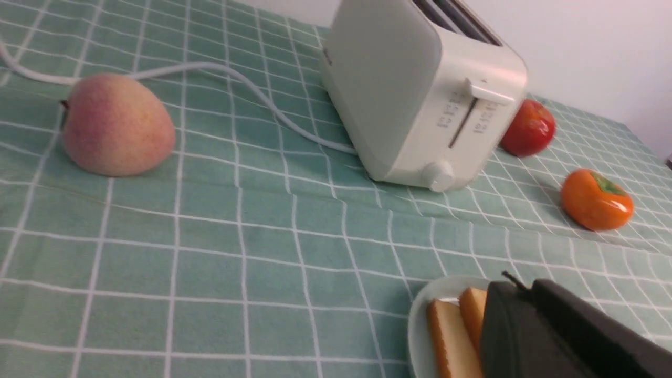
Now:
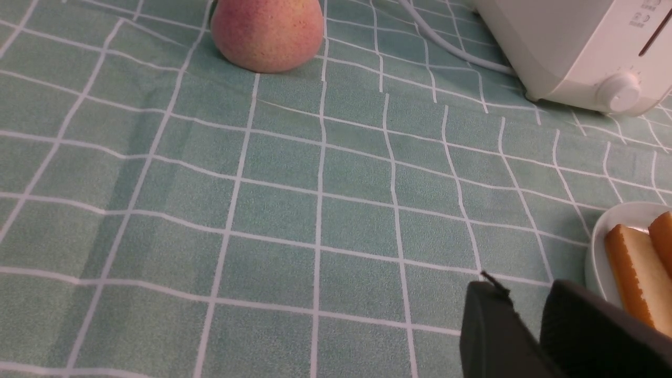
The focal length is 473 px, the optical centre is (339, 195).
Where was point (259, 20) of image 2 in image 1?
[110, 136]
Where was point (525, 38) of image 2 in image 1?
[364, 128]
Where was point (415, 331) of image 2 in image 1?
out of view
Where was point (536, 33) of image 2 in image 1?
[372, 126]
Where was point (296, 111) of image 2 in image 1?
[151, 214]
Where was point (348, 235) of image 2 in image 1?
[198, 338]
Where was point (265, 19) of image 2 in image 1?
[116, 135]
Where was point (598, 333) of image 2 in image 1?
on the gripper
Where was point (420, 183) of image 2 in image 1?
[270, 273]
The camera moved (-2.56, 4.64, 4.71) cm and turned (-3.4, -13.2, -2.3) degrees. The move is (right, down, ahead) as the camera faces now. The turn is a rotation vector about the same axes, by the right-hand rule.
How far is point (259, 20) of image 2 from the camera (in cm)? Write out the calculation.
Match in image 1: (110, 136)
Lens distortion: small
With the camera's turn undone = (110, 136) rotated by (3.4, 13.2, 2.3) degrees = (234, 106)
Shift in y = 106 - 20 = 86 px
Pixels from centre = 106 - 195 = -89 px
Depth = (focal length * move down - pixels from centre * move ahead) / shift = (473 * 4.64 - (-89) * 4.71) / 86 = (2194.72 - (-419.19)) / 86 = 2613.91 / 86 = 30.4 cm
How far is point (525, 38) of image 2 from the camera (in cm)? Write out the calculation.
Match in image 1: (364, 128)
Lens distortion: small
With the camera's turn undone = (364, 128) rotated by (3.4, 13.2, 2.3) degrees = (481, 99)
Shift in y = 99 - 38 = 61 px
Pixels from centre = 99 - 195 = -96 px
Depth = (focal length * move down - pixels from centre * move ahead) / shift = (473 * 4.64 - (-96) * 4.71) / 61 = (2194.72 - (-452.16)) / 61 = 2646.88 / 61 = 43.4 cm
